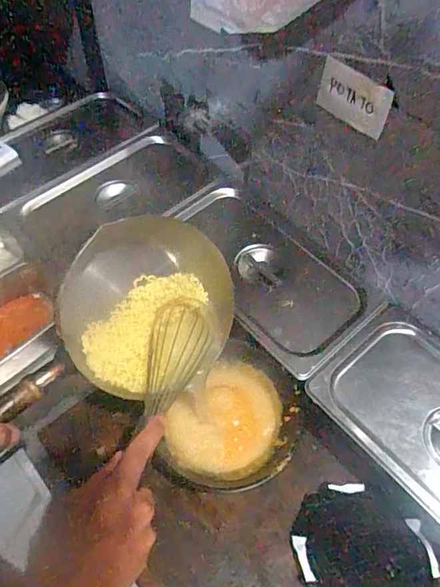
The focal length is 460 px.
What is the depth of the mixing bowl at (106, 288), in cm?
57.6
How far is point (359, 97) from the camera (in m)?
0.482
